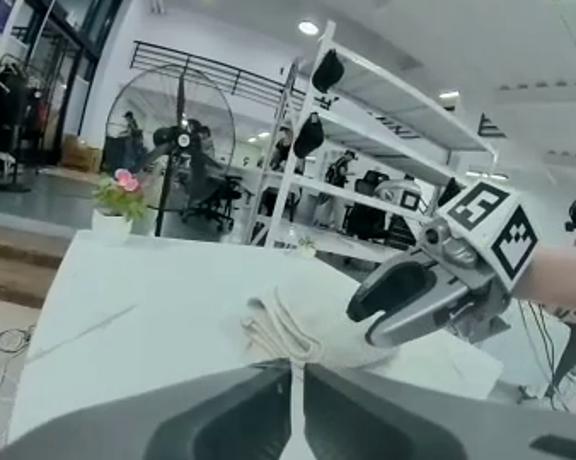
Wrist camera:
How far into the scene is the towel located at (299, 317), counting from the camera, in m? That's 0.420 metres.
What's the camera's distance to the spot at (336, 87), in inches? I'd say 79.0 inches.
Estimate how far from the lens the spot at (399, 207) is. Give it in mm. Looks like 1830 millimetres.
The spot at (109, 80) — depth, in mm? About 5018 millimetres.
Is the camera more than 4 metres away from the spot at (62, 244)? No.
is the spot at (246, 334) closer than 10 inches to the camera No.
